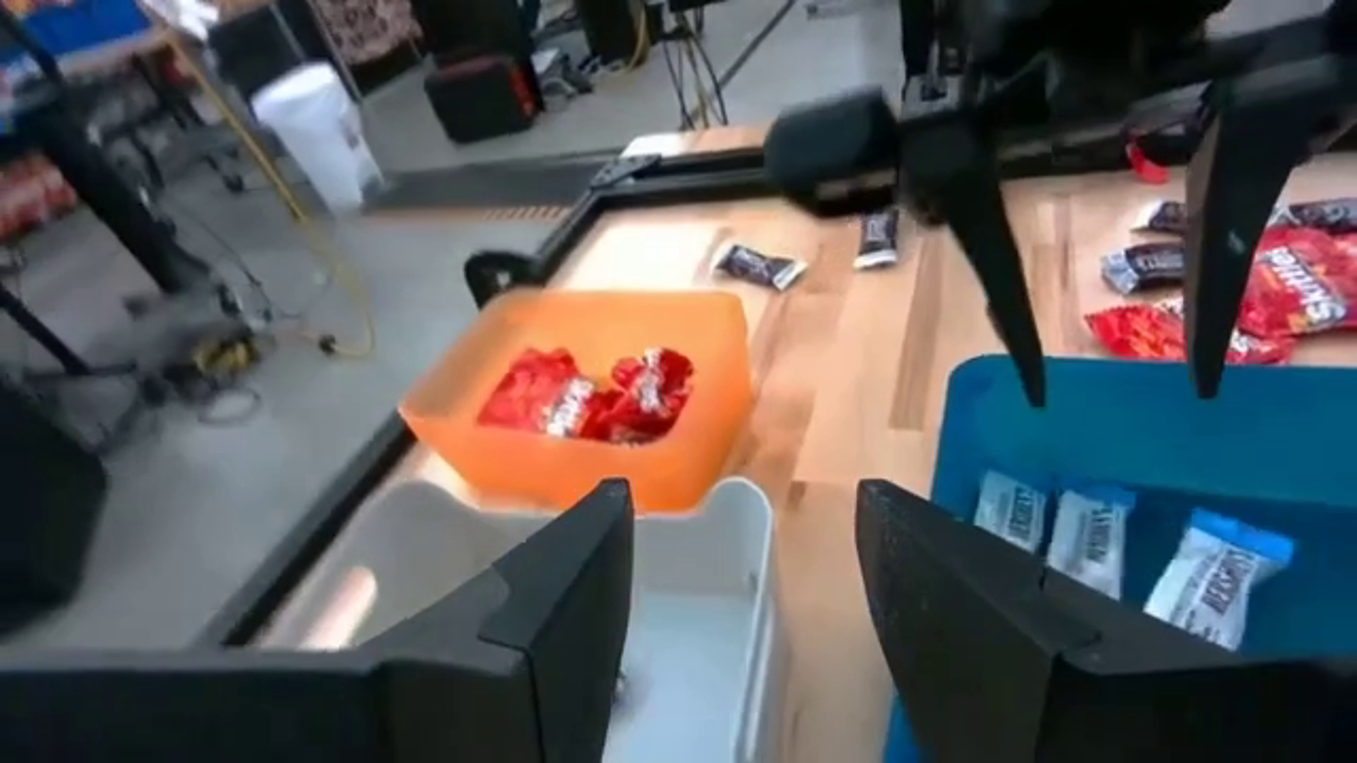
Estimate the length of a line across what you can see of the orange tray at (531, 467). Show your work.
True span ≈ 20.6 cm
Opposite edges: (403, 400), (751, 400)
Span in the image = 751 - 403 = 348 px
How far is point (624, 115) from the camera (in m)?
3.816
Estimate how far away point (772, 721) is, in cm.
25.7
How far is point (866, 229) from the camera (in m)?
0.528
